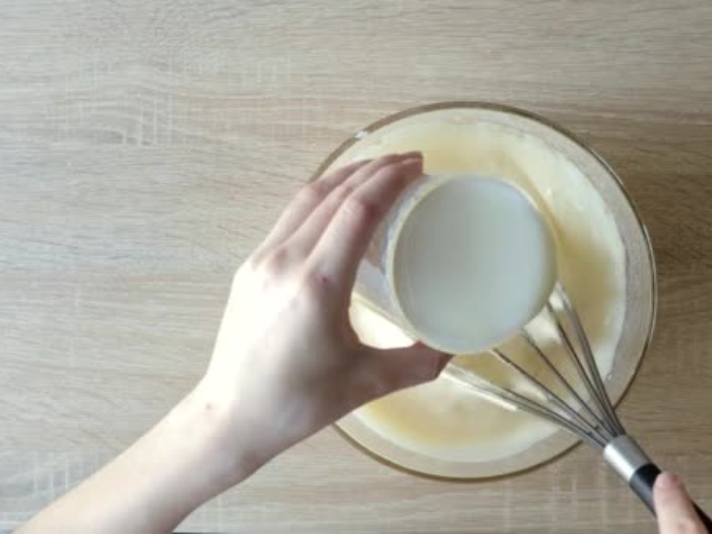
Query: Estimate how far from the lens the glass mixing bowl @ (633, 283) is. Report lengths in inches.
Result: That's 38.7 inches.
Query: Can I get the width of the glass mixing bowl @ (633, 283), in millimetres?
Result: 240 millimetres wide.
